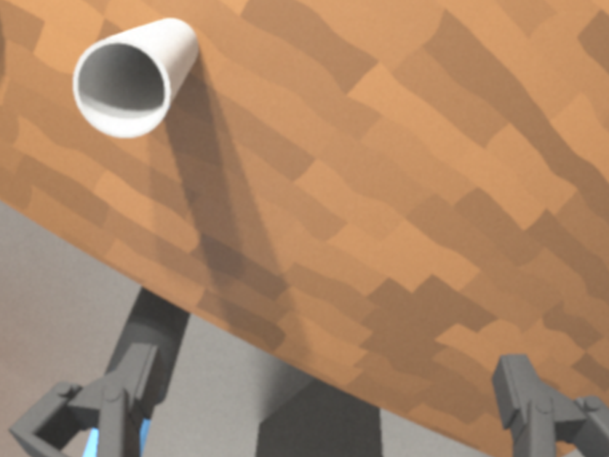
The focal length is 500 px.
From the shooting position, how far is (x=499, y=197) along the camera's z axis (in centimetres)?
45.9

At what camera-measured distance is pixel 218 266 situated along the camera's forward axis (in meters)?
0.524

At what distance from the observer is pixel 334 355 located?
592 millimetres

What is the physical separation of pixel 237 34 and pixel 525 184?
0.971ft

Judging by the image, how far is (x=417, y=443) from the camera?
6.255 ft

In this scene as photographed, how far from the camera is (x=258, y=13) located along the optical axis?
0.378 metres

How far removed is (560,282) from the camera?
1.681 ft

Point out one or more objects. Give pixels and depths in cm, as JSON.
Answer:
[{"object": "cup", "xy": [133, 79], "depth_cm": 37.0}]

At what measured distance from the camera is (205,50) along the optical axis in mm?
397

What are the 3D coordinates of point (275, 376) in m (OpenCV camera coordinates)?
(-0.102, 0.511, 1.692)

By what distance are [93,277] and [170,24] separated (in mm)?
1295

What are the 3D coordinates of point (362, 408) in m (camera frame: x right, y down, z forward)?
(0.166, 0.525, 1.400)

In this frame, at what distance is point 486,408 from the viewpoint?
2.114 ft
